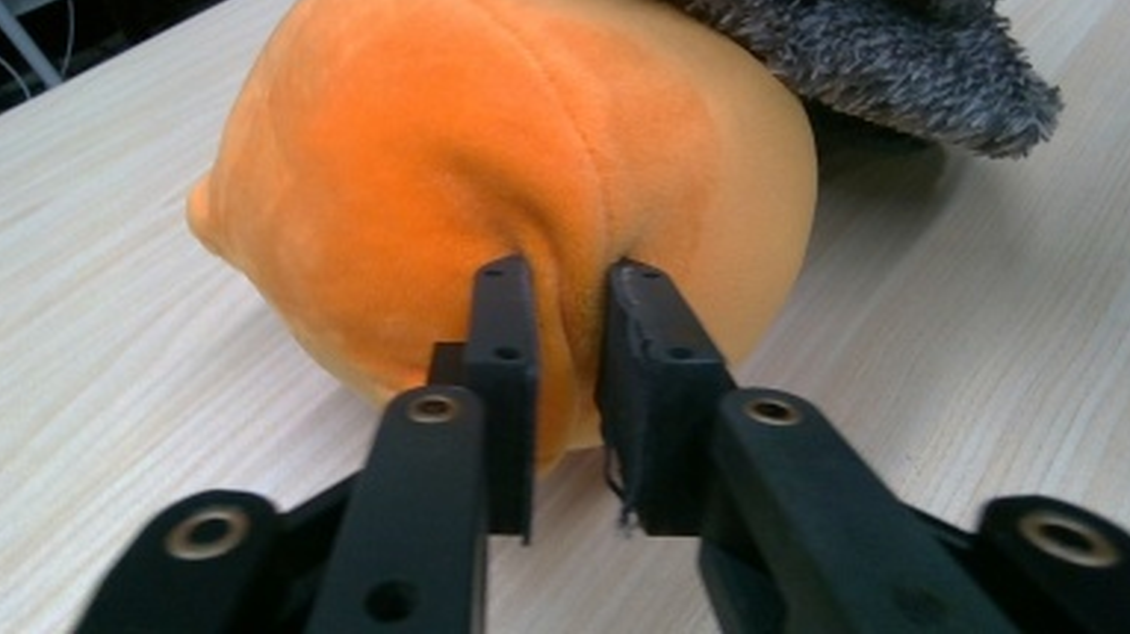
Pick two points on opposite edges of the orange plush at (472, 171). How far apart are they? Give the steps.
Actual size ≈ 11.1 cm
Edges: (270, 45), (751, 345)
Size in pixels = √((751 - 270)² + (345 - 45)²) = 567 px
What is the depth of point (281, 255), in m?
0.132
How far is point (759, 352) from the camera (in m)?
0.180
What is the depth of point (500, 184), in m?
0.099
